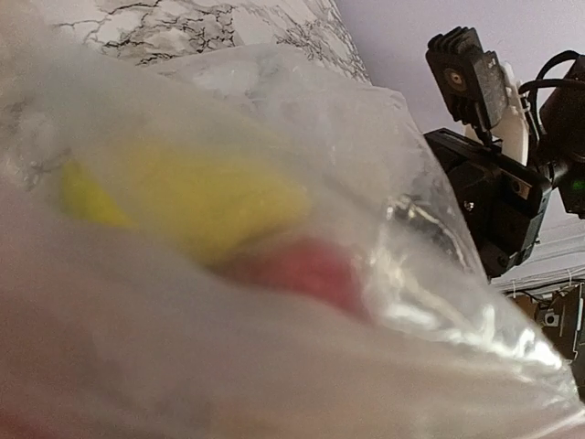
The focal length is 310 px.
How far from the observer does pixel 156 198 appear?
0.389ft

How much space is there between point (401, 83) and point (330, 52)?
24.9 centimetres

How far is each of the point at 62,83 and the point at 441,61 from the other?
0.577 feet

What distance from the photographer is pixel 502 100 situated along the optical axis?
132 millimetres

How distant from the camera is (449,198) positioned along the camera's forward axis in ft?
0.551

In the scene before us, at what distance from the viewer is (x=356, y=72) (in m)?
0.468

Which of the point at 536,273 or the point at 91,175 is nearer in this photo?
the point at 91,175

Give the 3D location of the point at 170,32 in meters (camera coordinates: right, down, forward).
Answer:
(-0.073, -0.110, 0.142)

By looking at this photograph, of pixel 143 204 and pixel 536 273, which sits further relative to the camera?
pixel 536 273

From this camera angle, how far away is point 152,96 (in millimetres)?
127

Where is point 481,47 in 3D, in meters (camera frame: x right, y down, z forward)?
(0.093, -0.091, 0.120)

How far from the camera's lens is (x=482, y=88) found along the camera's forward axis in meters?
0.124

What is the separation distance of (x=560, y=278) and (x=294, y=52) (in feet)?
2.599

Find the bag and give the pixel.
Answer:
(274, 347)

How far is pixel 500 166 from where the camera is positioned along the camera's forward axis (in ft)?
0.527

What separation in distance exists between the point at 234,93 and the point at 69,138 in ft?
0.372

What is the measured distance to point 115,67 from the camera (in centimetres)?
11.1

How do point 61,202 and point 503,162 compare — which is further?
point 503,162
